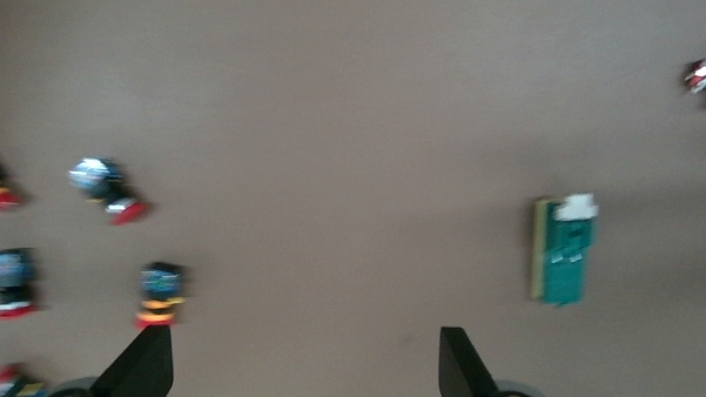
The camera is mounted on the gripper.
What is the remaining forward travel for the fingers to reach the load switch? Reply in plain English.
For the fingertips to be even with the load switch, the arm must advance 348 mm.
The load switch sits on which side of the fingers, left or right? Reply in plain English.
With the gripper as reference, the load switch sits to the right.
